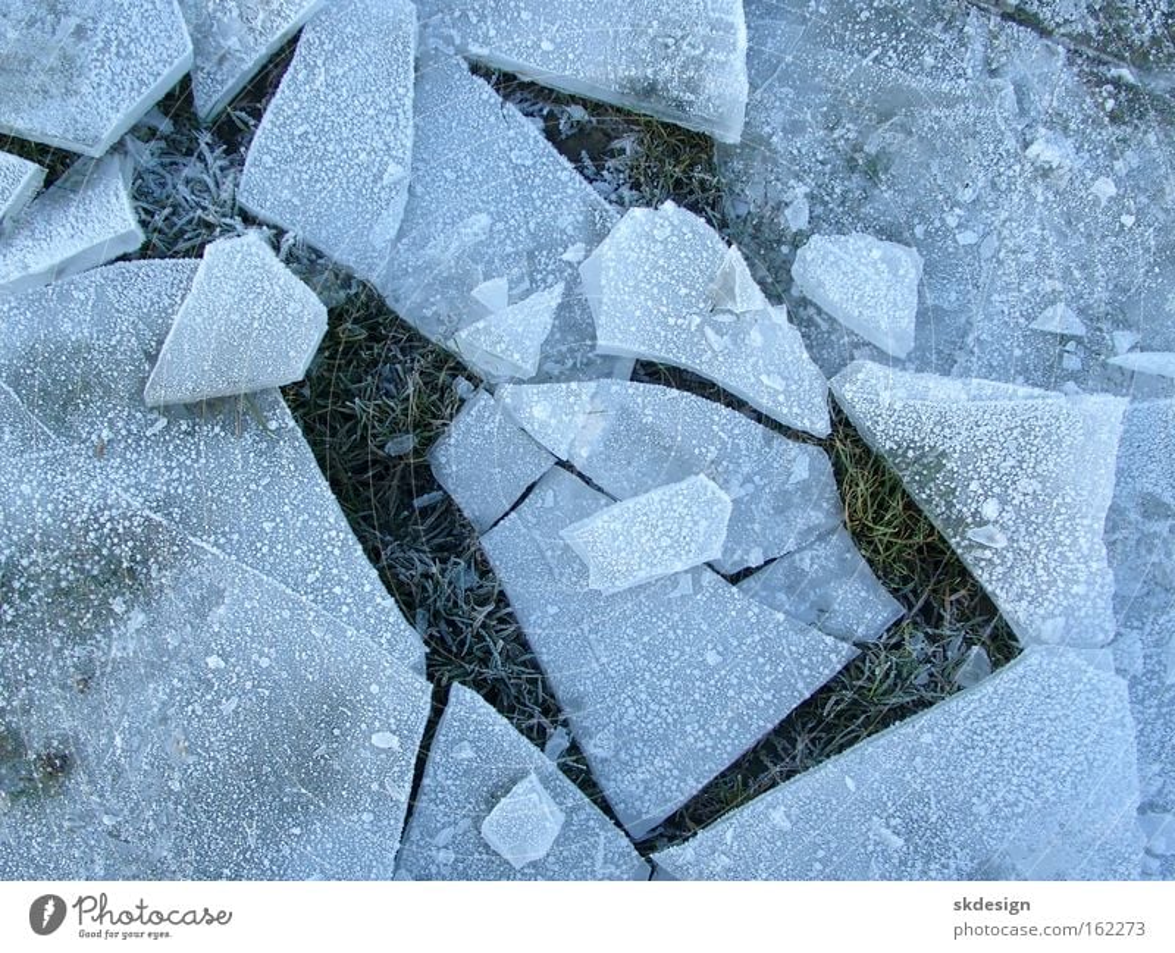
The ice shard at (237, 328) has a width of 0.4 ft.
The distance separating the ice shard at (237, 328) and the angular ice piece at (953, 793) is roughly 2.2 ft.
Lengthwise, the angular ice piece at (953, 793) comes in at around 1.3 ft.
